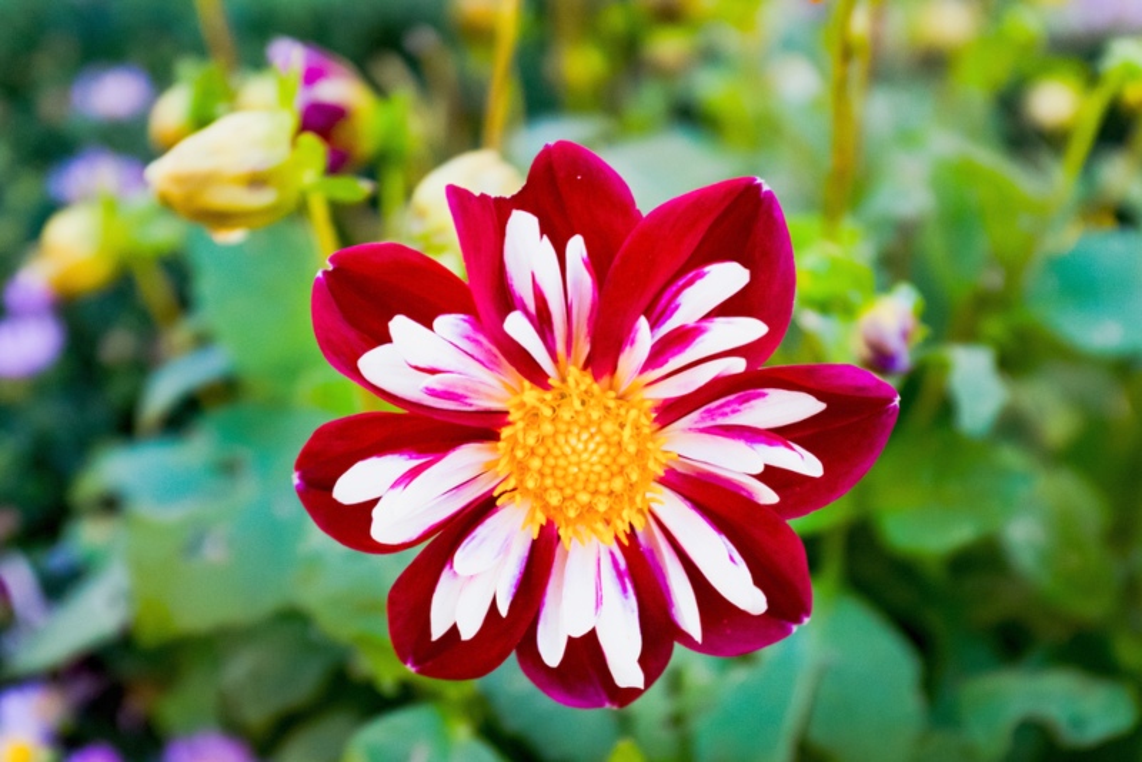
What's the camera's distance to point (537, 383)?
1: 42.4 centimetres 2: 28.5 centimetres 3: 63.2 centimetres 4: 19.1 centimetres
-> 4
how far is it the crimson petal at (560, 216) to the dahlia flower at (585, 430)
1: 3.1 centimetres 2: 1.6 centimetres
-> 1
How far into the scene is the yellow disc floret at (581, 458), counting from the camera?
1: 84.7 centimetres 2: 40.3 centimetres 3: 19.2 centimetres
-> 3
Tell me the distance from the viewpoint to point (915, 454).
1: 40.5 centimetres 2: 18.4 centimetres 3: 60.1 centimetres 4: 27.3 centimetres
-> 4
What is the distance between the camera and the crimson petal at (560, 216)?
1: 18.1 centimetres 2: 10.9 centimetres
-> 1
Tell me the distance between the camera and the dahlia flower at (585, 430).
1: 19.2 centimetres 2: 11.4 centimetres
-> 1
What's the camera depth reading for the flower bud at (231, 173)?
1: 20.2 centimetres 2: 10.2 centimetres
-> 1
